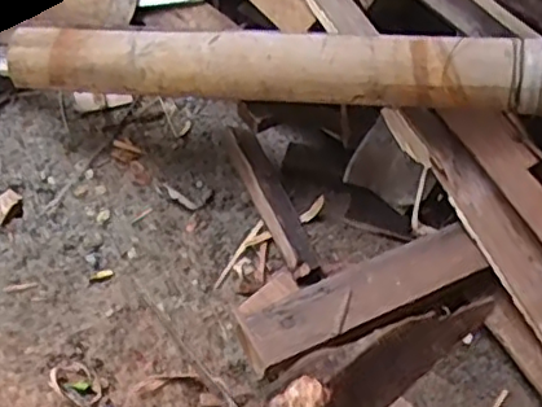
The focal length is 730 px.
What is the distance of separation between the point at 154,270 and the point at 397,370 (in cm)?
29.2

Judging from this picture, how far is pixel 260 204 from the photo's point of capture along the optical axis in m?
0.752

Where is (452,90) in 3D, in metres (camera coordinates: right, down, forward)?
(0.155, -0.097, 0.629)

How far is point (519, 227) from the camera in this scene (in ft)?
2.217

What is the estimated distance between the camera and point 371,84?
647 millimetres

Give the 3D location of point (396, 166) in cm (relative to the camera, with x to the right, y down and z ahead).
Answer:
(12.6, -3.7, 73.5)

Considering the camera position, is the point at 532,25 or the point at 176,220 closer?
the point at 532,25

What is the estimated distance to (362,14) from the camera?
2.470 feet

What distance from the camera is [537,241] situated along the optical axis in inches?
26.26

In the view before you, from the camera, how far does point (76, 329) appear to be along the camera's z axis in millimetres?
702

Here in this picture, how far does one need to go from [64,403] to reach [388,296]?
1.014ft

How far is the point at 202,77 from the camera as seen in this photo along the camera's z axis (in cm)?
67.8

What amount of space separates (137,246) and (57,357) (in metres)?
0.133

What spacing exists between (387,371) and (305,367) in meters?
0.060

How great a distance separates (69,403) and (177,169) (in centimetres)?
26.7

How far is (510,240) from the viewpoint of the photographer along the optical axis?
2.226ft

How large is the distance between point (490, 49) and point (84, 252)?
433mm

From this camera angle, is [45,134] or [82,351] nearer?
[82,351]

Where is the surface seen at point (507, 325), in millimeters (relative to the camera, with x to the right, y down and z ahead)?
(220, 114, 682)

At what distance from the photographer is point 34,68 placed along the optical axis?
71.1cm

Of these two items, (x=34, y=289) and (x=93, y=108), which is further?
(x=93, y=108)
